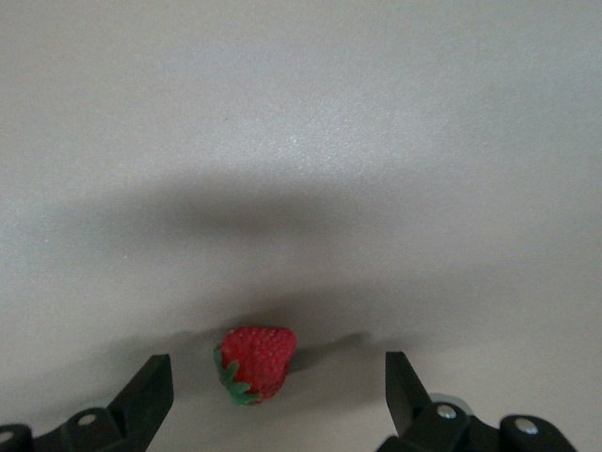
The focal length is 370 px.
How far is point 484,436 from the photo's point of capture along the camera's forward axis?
100mm

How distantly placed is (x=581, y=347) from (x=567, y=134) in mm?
101

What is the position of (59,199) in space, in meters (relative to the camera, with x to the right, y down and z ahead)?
(-0.106, -0.012, 0.156)

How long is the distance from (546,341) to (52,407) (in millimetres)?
233

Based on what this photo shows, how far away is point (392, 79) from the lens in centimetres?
15.7

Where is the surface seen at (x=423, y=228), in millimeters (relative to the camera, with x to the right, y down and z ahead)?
(54, 0, 164)

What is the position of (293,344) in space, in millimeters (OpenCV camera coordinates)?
(-5, 53, 164)

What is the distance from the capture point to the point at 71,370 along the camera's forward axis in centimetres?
16.5

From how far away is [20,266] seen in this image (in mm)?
159

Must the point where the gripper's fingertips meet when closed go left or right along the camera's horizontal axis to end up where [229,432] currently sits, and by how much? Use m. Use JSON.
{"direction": "left", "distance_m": 0.024}

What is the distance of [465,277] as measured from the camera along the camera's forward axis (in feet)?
0.549

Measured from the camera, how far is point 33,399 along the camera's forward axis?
0.165 metres

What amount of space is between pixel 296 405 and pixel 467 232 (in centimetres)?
11.4

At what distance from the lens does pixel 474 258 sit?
167mm

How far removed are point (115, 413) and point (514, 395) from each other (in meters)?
0.174

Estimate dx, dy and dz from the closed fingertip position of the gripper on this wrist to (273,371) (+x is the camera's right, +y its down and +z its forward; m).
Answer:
(-0.002, 0.001, -0.009)

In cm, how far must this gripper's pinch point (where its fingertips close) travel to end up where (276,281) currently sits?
3.6

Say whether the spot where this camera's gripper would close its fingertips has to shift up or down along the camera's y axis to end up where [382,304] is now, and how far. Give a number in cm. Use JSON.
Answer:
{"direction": "up", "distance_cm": 2.4}

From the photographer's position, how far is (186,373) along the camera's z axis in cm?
16.8

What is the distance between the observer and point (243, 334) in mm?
158

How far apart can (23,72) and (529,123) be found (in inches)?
8.58

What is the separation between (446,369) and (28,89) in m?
0.223
